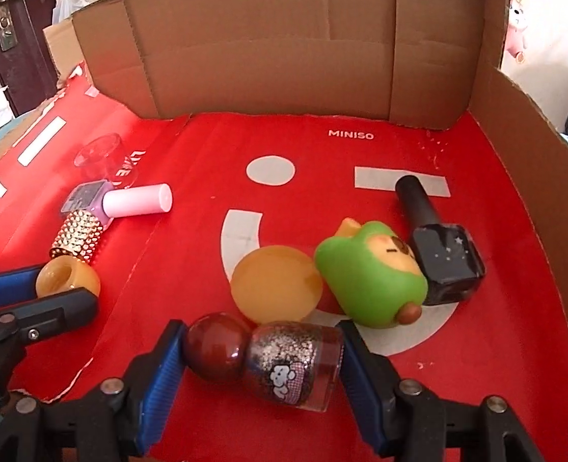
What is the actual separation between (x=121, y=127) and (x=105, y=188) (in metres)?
0.114

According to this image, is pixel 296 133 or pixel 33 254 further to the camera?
pixel 296 133

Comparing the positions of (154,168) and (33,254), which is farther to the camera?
(154,168)

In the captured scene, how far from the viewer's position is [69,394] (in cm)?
10.2

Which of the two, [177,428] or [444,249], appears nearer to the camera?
[177,428]

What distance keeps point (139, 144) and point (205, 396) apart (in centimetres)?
21.9

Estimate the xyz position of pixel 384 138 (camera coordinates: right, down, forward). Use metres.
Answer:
(0.079, -0.072, 0.228)

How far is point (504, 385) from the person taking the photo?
0.320 feet

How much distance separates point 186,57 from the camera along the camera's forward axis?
22.6 centimetres

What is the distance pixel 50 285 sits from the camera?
0.415 feet

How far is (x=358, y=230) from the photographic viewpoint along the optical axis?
121 mm

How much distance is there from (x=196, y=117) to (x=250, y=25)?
0.319 feet

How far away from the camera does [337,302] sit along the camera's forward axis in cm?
13.7

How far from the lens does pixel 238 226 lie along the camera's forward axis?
0.171 metres

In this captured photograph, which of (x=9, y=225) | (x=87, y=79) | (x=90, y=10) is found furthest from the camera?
(x=87, y=79)

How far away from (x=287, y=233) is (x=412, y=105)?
0.510ft

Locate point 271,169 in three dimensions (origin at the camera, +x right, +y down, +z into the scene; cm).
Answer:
(-0.8, -4.2, 20.7)

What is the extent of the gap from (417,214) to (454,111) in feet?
0.436

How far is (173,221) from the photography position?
0.176 m

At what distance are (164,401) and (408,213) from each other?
0.143m

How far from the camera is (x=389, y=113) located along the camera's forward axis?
0.232m

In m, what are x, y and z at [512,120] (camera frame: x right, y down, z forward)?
(0.140, -0.069, 0.144)

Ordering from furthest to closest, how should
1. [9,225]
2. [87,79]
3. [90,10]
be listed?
[87,79] → [90,10] → [9,225]
